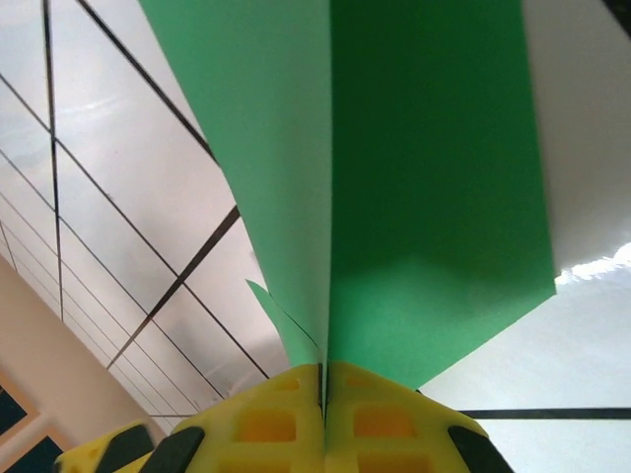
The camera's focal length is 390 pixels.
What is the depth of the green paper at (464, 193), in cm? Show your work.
Physical size ≈ 4.5 cm
Opposite edges: (334, 192), (544, 194)
Apparent size = sqrt((544 - 334)^2 + (194 - 192)^2) = 210 px
Depth = focal length * physical size / apparent size = 390 * 4.5 / 210 = 8.4 cm
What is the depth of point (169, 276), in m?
0.216
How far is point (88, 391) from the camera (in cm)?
60.8
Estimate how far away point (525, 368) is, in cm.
10.1
